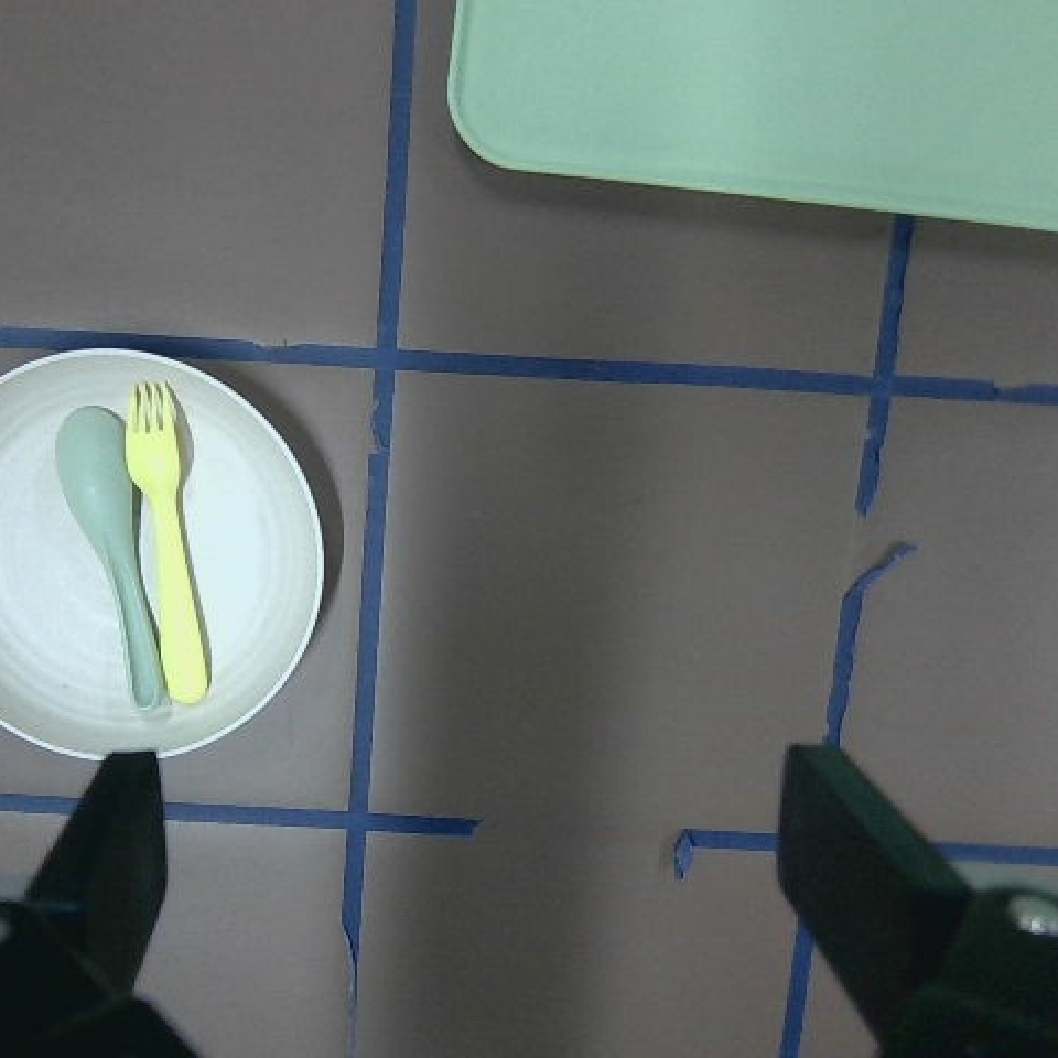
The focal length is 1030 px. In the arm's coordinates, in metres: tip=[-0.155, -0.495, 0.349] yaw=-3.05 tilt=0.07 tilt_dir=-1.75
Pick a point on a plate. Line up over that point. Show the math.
Plate: at (7, 585)
Spot straight below the gripper: (422, 506)
Offset right in the picture ~ -0.206 m
Offset up in the picture ~ -0.035 m
Picture right, in the arm's axes = (cos(yaw), sin(yaw)) = (cos(-3.05), sin(-3.05)) = (-0.996, -0.091)
Picture up, in the arm's axes = (-sin(yaw), cos(yaw)) = (0.091, -0.996)
Move = offset right * picture right + offset up * picture up = -0.206 * (-0.996, -0.091) + (-0.035) * (0.091, -0.996) = (0.202, 0.054) m
Goal = tip + move = (-0.155, -0.495) + (0.202, 0.054) = (0.047, -0.441) m
Length of the move = sqrt(0.202**2 + 0.054**2) = 0.209 m
Lined up already (within 0.02 m)? 0.209 >= 0.02, so no
